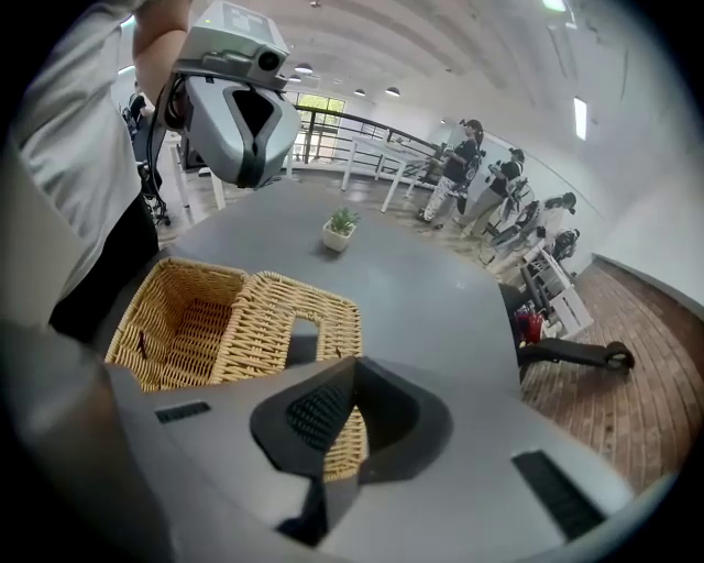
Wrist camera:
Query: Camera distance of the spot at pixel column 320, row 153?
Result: 2602 mm.
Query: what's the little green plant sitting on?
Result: The little green plant is on the grey table.
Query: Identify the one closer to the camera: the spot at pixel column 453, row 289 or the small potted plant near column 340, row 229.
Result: The small potted plant near column 340, row 229.
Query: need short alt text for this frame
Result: Fisheye gripper view of a workspace
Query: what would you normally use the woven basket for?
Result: It's normally used for storing or carrying small items.
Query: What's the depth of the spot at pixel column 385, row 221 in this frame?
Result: 478 mm.
